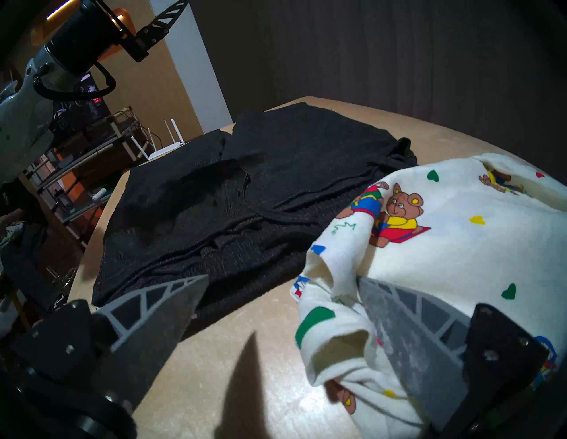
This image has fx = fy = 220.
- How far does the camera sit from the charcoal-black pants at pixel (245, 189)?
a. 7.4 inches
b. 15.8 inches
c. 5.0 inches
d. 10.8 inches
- d. 10.8 inches
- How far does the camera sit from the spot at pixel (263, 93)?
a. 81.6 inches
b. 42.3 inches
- a. 81.6 inches
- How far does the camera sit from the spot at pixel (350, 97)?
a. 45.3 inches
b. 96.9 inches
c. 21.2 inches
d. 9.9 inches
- a. 45.3 inches
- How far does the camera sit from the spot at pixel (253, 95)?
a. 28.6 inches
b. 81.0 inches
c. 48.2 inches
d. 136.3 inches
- b. 81.0 inches
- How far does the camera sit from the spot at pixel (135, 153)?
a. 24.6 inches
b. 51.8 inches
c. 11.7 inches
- b. 51.8 inches
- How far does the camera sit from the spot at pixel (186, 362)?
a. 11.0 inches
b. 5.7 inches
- b. 5.7 inches
